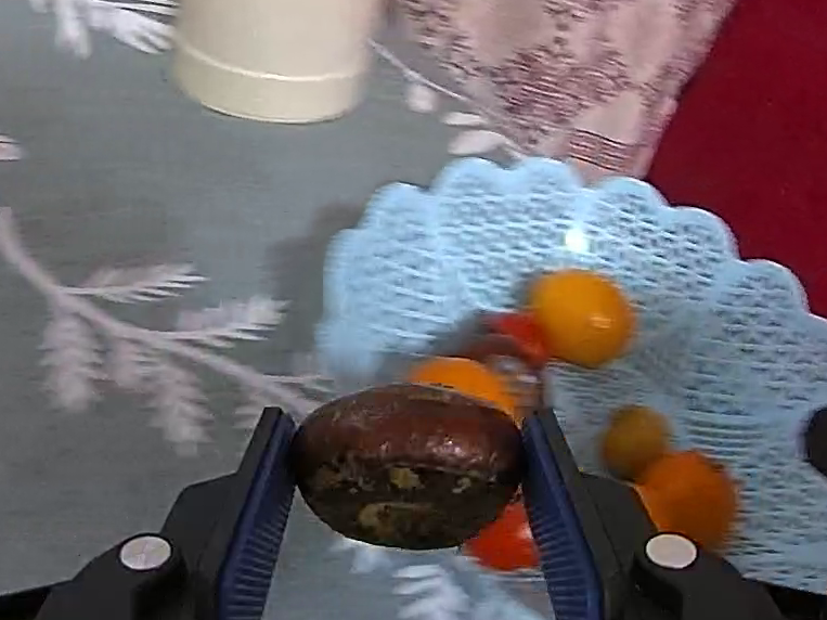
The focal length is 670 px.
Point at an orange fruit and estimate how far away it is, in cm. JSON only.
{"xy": [586, 320], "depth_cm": 25.6}
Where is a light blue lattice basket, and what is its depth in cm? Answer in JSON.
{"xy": [732, 354], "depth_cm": 26.9}
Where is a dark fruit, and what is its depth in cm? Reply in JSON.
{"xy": [400, 467], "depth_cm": 10.6}
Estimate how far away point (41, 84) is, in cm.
33.8
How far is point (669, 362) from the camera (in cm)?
27.9
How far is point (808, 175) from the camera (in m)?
0.880
